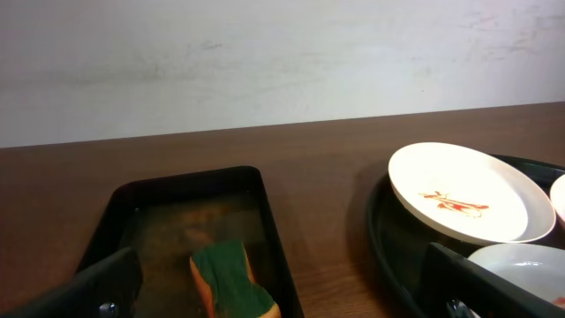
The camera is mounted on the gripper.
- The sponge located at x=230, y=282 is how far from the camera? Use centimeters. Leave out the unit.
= 24.9
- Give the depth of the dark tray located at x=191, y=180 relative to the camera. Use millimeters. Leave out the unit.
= 386
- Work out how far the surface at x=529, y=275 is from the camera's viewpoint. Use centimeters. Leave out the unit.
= 26.9
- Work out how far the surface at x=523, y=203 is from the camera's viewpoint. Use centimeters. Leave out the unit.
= 35.5
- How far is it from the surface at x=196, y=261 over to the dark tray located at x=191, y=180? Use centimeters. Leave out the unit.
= 14.0
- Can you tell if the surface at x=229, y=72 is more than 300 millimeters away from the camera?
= yes
